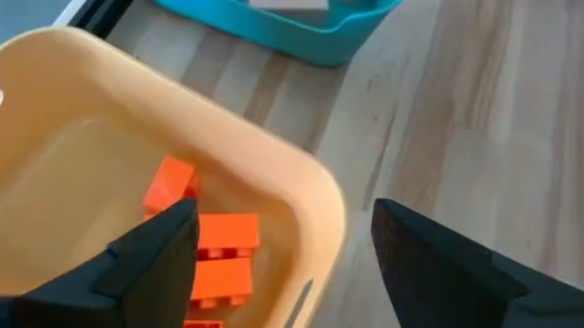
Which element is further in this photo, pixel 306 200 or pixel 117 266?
pixel 306 200

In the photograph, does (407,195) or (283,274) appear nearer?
(283,274)

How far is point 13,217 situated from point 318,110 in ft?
0.716

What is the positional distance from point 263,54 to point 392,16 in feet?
0.406

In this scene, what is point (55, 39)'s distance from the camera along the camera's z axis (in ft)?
0.693

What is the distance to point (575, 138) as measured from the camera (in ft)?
1.110

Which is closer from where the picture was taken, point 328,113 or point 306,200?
point 306,200

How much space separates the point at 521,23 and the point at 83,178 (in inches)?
15.37

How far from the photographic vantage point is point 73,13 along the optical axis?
28.9cm

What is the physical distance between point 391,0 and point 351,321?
21.2 centimetres

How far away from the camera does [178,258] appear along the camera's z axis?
0.082 m

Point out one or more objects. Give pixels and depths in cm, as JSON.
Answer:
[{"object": "orange bin", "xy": [40, 158], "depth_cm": 25.2}]

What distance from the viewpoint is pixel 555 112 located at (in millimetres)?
345

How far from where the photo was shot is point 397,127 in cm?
31.5

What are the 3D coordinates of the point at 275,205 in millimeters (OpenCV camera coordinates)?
(-11, 27, 261)

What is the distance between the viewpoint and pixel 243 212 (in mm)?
264

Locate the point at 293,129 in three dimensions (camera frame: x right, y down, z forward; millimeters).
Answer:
(1, -25, 299)

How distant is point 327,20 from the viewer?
13.12 inches
